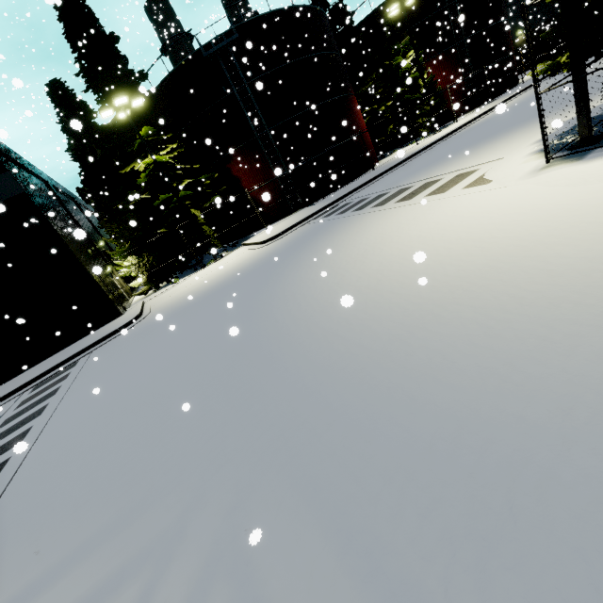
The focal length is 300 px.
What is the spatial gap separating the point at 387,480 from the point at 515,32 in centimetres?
7267

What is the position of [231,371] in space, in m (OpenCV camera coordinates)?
(-1.27, 1.27, 5.45)

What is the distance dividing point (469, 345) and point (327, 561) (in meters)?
2.48

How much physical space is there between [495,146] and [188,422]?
14.0 metres

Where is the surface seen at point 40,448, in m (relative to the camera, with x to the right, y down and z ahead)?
(-5.64, 3.17, 6.53)

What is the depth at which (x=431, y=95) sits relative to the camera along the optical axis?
27875 mm

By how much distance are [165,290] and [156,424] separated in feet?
50.2

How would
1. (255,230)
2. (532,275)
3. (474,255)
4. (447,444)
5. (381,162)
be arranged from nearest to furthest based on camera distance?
(447,444)
(532,275)
(474,255)
(255,230)
(381,162)

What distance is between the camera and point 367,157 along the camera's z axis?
86.0ft

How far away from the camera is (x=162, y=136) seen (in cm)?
1950

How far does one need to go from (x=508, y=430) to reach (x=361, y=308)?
308 centimetres

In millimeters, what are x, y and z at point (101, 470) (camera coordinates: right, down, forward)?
(-3069, 2592, 4621)

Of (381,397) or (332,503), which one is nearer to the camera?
(332,503)

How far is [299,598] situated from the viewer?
206 cm

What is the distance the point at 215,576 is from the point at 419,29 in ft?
131

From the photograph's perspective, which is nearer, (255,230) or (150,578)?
(150,578)

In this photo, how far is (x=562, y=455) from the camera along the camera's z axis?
2076 millimetres

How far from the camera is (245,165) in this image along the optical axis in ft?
75.1

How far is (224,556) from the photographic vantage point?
2.56m

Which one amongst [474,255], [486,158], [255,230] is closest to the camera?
[474,255]

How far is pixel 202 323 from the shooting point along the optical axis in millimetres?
9148

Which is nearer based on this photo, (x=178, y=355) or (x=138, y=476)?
(x=138, y=476)

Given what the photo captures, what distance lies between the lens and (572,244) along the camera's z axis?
407 centimetres
